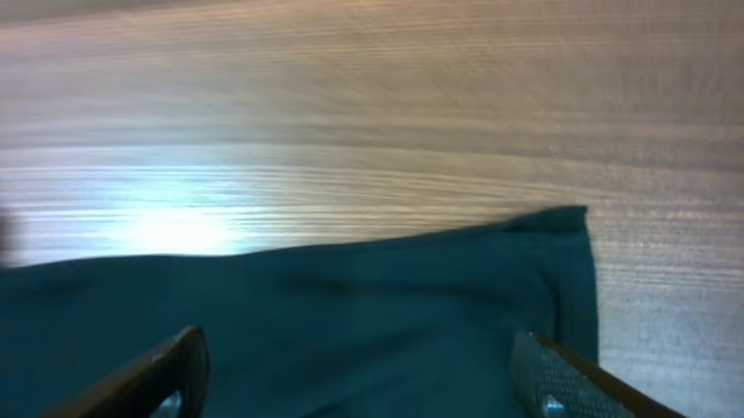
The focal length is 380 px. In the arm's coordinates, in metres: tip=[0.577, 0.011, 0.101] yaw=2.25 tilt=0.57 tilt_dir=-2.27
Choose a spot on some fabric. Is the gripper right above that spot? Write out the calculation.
Fabric: at (360, 330)
Where the gripper would land: (393, 300)
Offset right in the image ≈ -0.018 m
Offset up in the image ≈ -0.016 m
Image right, in the arm's axes = (cos(yaw), sin(yaw)) = (cos(2.25), sin(2.25)) = (-0.628, 0.778)
Image up, in the arm's axes = (-sin(yaw), cos(yaw)) = (-0.778, -0.628)
Move = offset right × image right + offset up × image up = -0.018 × (-0.628, 0.778) + (-0.016) × (-0.778, -0.628) = (0.024, -0.004) m
Goal = tip + move = (0.577, 0.011) + (0.024, -0.004) = (0.601, 0.007) m
Length of the move = √(0.024² + (-0.004)²) = 0.024 m
Lined up (within 0.02 m)? 0.024 ≥ 0.02, so no
